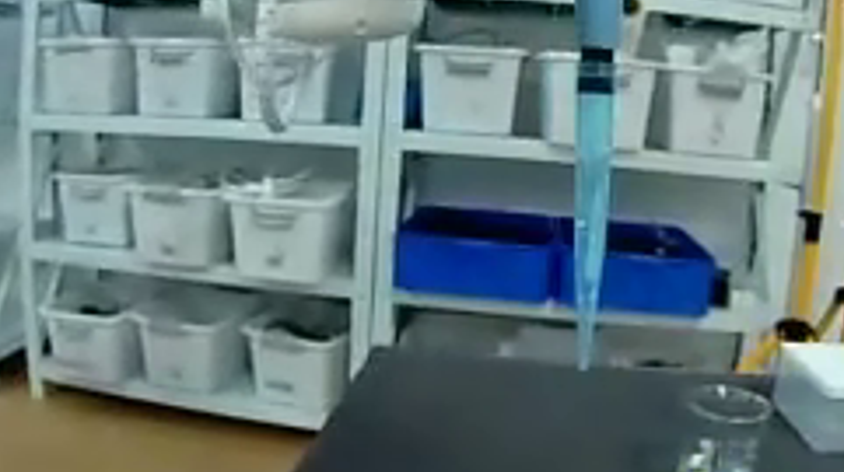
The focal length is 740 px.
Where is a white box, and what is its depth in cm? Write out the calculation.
Position in the image: (471, 82)
Edges: (423, 87), (518, 91)
Span in pixels = √((518 - 423)² + (91 - 87)²) = 95 px
Real span ≈ 25.1 cm
Distance = focal length · real span / span in pixels = 740 · 25.1 / 95 = 195.5 cm
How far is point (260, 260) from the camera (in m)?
1.977
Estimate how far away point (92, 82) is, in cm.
208.6
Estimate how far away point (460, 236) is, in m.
2.288
